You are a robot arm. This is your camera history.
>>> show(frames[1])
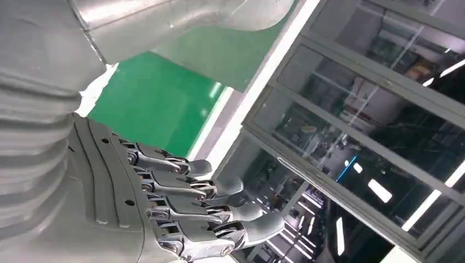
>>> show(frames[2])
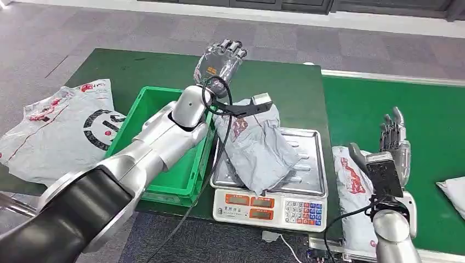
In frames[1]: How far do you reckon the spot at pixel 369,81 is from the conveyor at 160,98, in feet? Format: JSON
{"value_ft": 8.1}
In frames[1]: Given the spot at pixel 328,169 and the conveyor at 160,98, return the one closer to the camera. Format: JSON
{"value": "conveyor at 160,98"}
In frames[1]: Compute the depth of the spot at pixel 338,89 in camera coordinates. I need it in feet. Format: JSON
{"value_ft": 8.3}
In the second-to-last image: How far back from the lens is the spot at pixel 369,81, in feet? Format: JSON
{"value_ft": 7.9}
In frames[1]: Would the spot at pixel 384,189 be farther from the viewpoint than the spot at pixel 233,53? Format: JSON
{"value": true}
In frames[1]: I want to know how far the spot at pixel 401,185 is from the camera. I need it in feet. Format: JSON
{"value_ft": 7.6}
